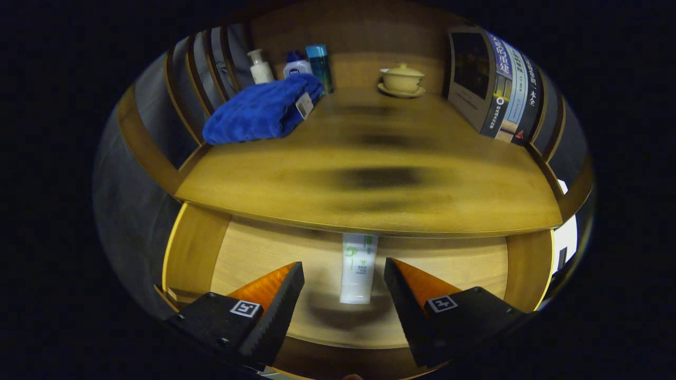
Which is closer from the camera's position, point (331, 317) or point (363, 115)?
point (331, 317)

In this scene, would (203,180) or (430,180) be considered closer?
(430,180)

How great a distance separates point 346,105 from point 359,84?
0.126 metres

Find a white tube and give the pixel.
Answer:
(359, 269)

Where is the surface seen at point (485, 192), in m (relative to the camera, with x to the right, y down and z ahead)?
(0.140, -0.005, 0.128)

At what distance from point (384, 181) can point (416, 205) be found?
38mm

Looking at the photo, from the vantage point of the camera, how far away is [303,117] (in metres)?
0.229

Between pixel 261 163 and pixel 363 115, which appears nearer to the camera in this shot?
pixel 261 163

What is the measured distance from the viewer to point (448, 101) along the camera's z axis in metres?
0.262

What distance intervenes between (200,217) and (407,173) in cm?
28.5

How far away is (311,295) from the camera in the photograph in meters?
0.188

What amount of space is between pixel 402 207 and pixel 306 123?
19.5cm

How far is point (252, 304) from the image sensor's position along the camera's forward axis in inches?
2.45

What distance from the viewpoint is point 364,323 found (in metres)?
0.159

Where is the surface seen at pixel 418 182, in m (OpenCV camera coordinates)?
(0.069, -0.015, 0.147)

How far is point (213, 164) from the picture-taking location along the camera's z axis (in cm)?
20.1

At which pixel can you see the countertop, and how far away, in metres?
[369, 173], 0.159 metres

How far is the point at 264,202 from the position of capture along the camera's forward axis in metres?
0.153

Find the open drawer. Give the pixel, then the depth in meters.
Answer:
(264,253), 0.224 meters

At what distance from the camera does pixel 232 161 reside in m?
0.197
